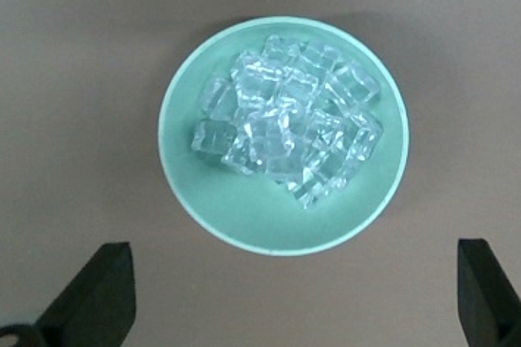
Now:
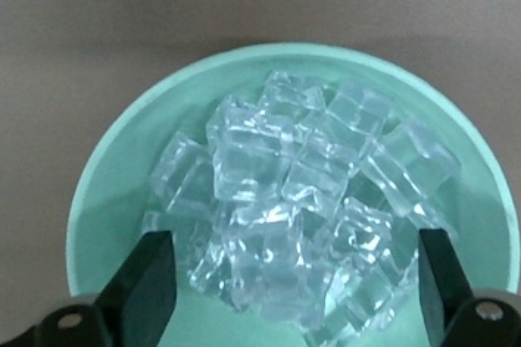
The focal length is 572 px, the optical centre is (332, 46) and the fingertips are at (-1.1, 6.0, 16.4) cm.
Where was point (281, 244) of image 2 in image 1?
[276, 131]
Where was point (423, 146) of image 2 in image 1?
[359, 77]
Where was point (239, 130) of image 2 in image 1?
[250, 67]
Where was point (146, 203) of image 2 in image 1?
[197, 115]
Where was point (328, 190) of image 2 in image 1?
[302, 100]
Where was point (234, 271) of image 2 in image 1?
[250, 146]
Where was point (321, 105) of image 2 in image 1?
[298, 53]
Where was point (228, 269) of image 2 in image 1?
[246, 147]
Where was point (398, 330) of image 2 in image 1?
[350, 190]
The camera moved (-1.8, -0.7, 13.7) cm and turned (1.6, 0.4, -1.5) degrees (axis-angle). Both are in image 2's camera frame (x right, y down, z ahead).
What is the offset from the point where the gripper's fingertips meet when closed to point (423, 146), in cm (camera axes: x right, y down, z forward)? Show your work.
In image 1: (359, 77)
Lens distortion: small
Corrected for the turn = (359, 77) rotated by (-1.6, -0.4, 1.5) degrees = (354, 94)
Shift in x = 354 − 423 = -69 px
Pixels from centre = 354 − 332 = 22 px
Depth = (focal length × move right − pixels from centre × move ahead) / shift = (572 × (-1.8) − 22 × 13.7) / (-69) = (-1029.6 − 301.4) / (-69) = -1331 / (-69) = 19.3 cm
Right of the camera = (x − centre x) × depth / focal length = (423 − 332) × 19.3 / 572 = 3.1 cm
Down from the camera = (y − centre y) × depth / focal length = (146 − 46) × 19.3 / 572 = 3.4 cm
From the fingertips = (right, down, depth) − fingertips = (3.1, 3.4, 19.3) − (-1.1, 6.0, 16.4) = (4.2, -2.6, 2.9) cm
Would closing now pinch that exact spot? no
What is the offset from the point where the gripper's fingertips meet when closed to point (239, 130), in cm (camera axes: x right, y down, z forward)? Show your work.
In image 1: (250, 67)
Lens distortion: small
Corrected for the turn = (250, 67) rotated by (-1.6, -0.4, 1.5) degrees = (245, 81)
Shift in y = 81 − 130 = -49 px
Pixels from centre = 81 − 46 = 35 px
Depth = (focal length × move down − pixels from centre × move ahead) / shift = (572 × (-0.7) − 35 × 13.7) / (-49) = (-400.4 − 479.5) / (-49) = -879.9 / (-49) = 18.0 cm
Right of the camera = (x − centre x) × depth / focal length = (239 − 332) × 18.0 / 572 = -2.9 cm
Down from the camera = (y − centre y) × depth / focal length = (130 − 46) × 18.0 / 572 = 2.6 cm
From the fingertips = (right, down, depth) − fingertips = (-2.9, 2.6, 18.0) − (-1.1, 6.0, 16.4) = (-1.8, -3.4, 1.6) cm
Would closing now pinch that exact spot? no
